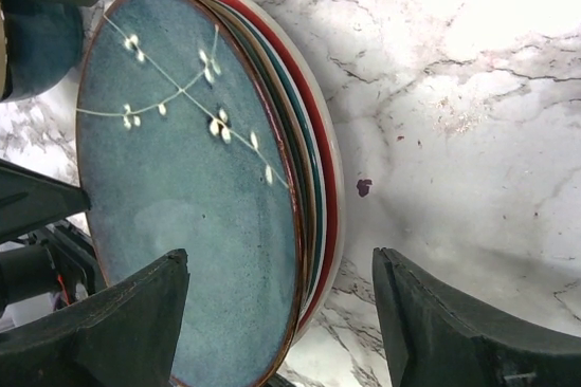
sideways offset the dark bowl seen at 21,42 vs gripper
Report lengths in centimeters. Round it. Left: 20 centimeters.
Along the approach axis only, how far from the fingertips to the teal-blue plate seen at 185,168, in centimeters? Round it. Around 8 centimeters.
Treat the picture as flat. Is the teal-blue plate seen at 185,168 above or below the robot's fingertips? Above.
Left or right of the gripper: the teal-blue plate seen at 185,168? Left.
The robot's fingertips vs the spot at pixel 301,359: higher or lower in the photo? Higher.
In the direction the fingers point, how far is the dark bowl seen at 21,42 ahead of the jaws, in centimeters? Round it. Around 21 centimeters.
